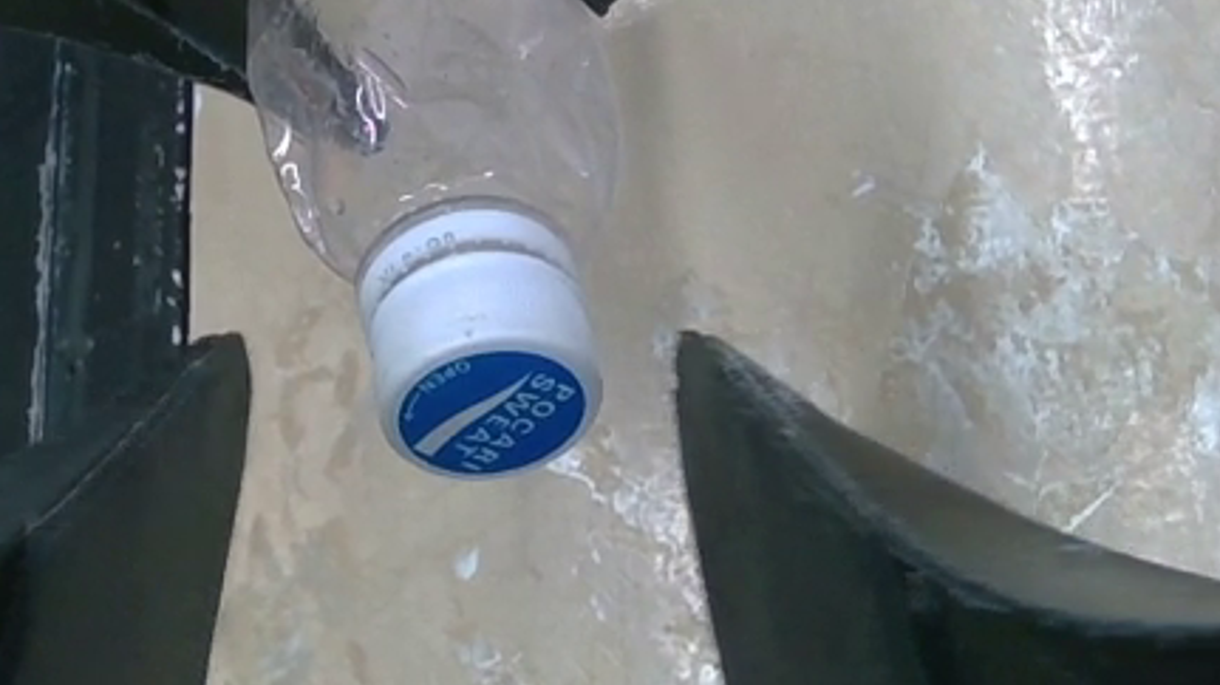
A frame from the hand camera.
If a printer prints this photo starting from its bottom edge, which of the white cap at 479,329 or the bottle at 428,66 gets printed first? the white cap
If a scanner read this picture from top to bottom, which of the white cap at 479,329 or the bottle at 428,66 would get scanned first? the bottle
